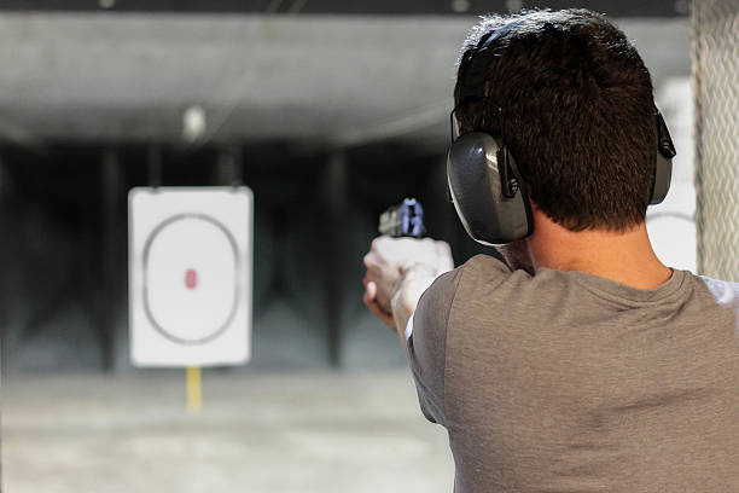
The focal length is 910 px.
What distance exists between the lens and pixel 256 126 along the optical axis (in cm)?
591

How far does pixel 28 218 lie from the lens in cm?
635

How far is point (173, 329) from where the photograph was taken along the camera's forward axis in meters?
4.78

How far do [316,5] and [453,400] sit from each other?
4.27 meters

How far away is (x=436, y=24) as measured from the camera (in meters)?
4.73

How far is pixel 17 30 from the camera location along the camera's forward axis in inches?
184

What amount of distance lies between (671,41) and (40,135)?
160 inches

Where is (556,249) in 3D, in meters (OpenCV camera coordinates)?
(0.12, 0.00, 0.57)

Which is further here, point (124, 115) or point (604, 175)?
point (124, 115)

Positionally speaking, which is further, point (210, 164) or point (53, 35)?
point (210, 164)

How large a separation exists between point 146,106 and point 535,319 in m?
5.21

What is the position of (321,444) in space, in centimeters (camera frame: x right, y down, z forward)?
(-22, 90, 415)

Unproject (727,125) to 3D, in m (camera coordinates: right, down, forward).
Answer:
(0.42, -0.14, 1.06)

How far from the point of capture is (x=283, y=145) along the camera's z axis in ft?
20.4

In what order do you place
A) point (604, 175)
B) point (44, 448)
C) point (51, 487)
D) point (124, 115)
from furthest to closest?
point (124, 115) → point (44, 448) → point (51, 487) → point (604, 175)

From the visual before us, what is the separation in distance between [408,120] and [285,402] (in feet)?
6.59

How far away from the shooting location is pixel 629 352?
50 centimetres

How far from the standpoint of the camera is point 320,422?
4.61m

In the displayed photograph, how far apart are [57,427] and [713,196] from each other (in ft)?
13.1

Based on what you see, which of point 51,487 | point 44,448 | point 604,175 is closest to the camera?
point 604,175

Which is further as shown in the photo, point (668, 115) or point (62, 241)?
point (62, 241)

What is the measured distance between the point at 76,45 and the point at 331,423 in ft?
7.66

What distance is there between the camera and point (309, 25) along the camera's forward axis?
16.0 feet
